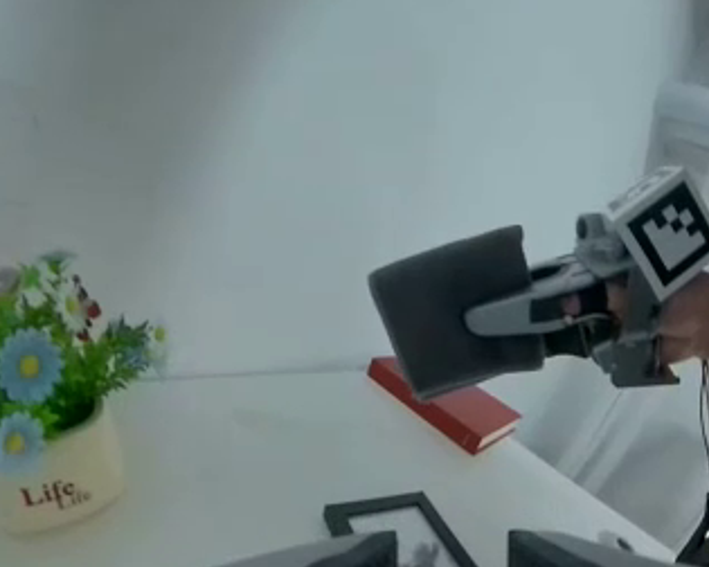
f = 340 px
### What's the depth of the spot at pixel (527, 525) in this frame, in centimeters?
About 29.1cm from the camera.

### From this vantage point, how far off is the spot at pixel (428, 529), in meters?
About 0.263m from the camera.

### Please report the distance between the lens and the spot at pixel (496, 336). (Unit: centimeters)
Approximately 24.8cm.

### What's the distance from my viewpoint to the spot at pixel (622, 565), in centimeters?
That's 4.2cm.

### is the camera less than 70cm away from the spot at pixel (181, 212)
yes

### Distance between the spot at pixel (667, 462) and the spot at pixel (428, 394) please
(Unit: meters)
My estimate is 1.695m.

